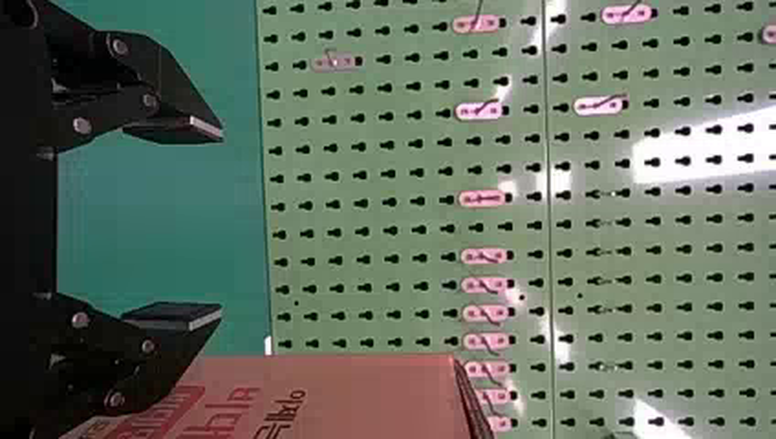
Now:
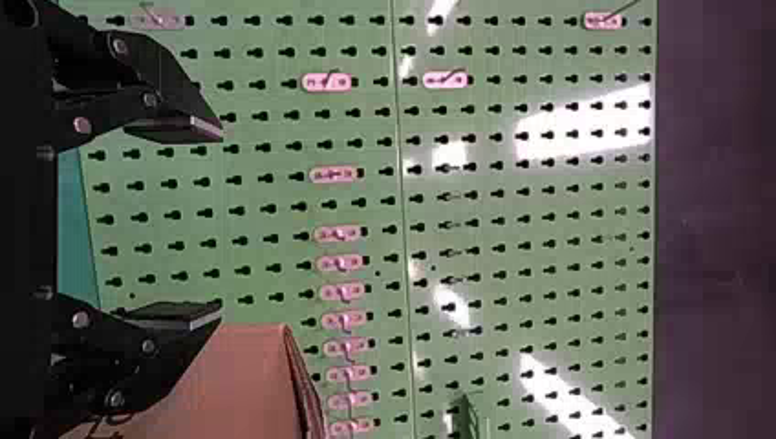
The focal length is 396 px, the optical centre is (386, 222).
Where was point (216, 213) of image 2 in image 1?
[372, 232]
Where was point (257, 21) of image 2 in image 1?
[416, 57]
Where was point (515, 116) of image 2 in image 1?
[675, 140]
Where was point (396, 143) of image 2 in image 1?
[545, 169]
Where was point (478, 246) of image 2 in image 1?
[630, 275]
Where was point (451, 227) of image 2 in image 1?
[600, 255]
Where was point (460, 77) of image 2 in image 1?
[614, 102]
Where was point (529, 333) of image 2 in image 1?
[689, 375]
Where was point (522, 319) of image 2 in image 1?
[680, 358]
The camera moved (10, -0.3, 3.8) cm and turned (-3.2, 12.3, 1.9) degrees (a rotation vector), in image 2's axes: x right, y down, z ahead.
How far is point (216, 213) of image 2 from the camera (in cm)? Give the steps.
Match in image 1: (372, 232)
Lens distortion: small
With the camera's turn undone = (372, 232) rotated by (3.2, -12.3, -1.9) degrees = (285, 212)
Parallax in x = 285 - 216 = 69 px
Pixels from centre = 285 - 386 = -101 px
Depth = (focal length × move right - pixels from centre × move ahead) / parallax = (396 × 10 - (-101) × 3.8) / 69 = (3960 - (-383.8)) / 69 = 4343.8 / 69 = 63.0 cm
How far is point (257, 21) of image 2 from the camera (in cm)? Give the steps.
Match in image 1: (416, 57)
Lens distortion: small
With the camera's turn undone = (416, 57) rotated by (3.2, -12.3, -1.9) degrees = (324, 29)
Parallax in x = 324 - 257 = 67 px
Pixels from centre = 324 - 386 = -62 px
Depth = (focal length × move right - pixels from centre × move ahead) / parallax = (396 × 10 - (-62) × 3.8) / 67 = (3960 - (-235.6)) / 67 = 4195.6 / 67 = 62.6 cm
